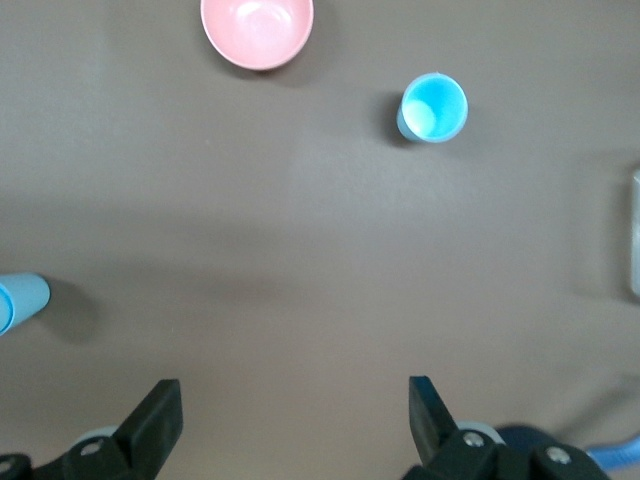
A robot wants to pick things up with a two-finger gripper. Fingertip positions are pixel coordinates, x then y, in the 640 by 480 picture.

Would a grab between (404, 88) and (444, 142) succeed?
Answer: Yes

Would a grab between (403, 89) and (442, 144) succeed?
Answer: Yes

